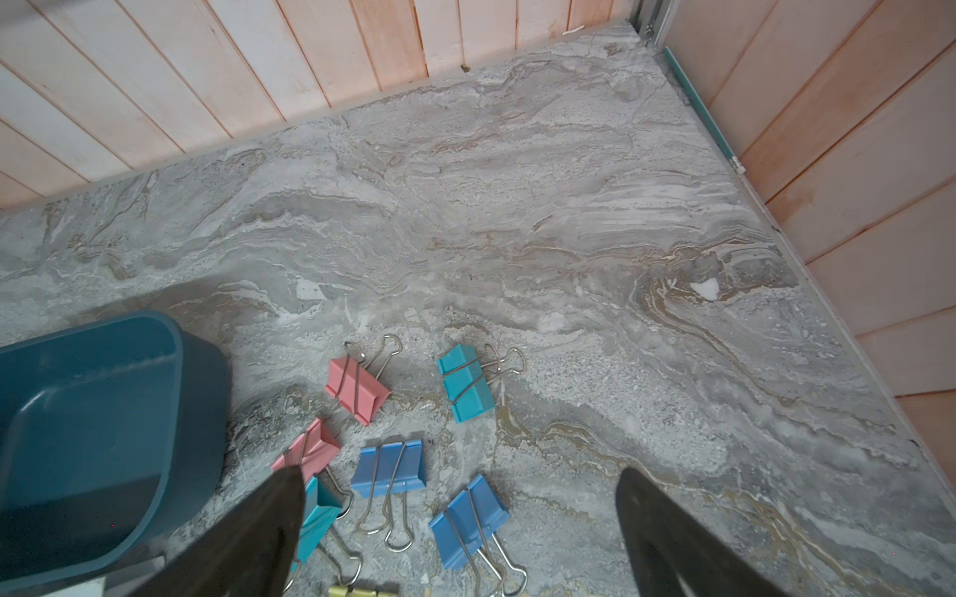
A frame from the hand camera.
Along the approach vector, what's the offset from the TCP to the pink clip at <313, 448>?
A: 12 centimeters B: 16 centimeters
A

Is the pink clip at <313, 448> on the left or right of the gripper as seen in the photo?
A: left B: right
A

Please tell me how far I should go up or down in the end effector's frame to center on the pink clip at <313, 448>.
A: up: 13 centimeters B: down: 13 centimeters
B

